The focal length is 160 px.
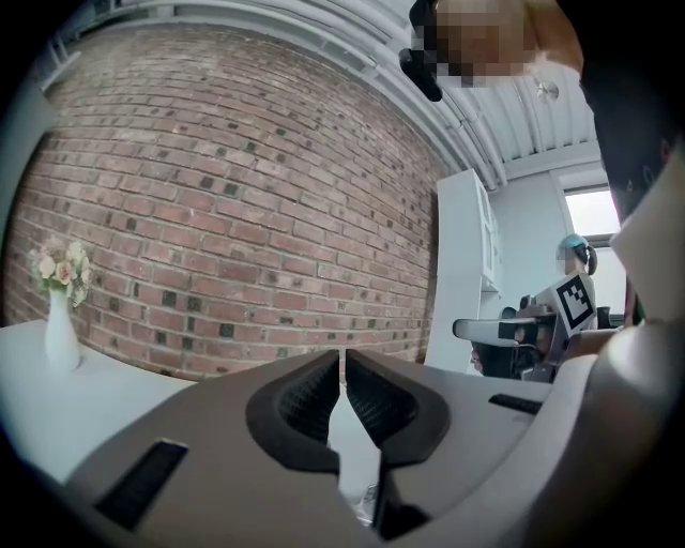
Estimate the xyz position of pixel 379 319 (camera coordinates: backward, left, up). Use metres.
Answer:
(-0.724, -0.173, -0.223)

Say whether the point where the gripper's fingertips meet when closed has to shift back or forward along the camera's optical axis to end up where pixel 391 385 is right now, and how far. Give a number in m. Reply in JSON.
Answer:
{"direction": "back", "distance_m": 0.049}

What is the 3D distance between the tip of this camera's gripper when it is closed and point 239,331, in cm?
46.8

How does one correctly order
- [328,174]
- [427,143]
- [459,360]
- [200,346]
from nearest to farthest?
[200,346] < [328,174] < [459,360] < [427,143]

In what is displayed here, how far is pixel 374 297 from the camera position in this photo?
2.325 ft

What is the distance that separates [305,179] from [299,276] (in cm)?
36.4

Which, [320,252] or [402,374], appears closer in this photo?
[402,374]

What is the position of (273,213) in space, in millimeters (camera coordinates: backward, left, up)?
(-492, 225, 190)

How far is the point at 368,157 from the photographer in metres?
0.730

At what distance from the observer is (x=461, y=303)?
0.732 metres

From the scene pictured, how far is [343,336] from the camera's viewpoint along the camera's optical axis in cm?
61.8

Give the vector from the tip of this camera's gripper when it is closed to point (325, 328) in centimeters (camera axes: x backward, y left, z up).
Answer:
(-47.0, 6.8, -15.7)

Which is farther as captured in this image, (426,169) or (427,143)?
(427,143)

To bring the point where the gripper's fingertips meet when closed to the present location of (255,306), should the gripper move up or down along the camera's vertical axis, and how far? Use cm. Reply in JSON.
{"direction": "down", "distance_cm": 5.5}

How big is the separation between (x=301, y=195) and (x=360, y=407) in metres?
0.605

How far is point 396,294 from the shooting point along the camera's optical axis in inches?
31.03

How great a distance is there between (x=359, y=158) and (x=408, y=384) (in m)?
0.875

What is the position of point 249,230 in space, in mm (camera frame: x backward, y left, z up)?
(-454, 284, 126)

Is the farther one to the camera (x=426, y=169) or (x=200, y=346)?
(x=426, y=169)

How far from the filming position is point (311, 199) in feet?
1.851

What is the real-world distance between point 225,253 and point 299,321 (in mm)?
320

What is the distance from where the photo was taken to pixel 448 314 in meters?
0.780

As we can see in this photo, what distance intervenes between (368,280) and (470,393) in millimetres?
655

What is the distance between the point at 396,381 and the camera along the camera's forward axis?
0.200 ft

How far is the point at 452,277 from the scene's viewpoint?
81.0 centimetres

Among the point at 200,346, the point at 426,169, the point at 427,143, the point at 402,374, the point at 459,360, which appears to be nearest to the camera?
the point at 402,374

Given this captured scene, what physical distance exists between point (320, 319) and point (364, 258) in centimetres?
31.0
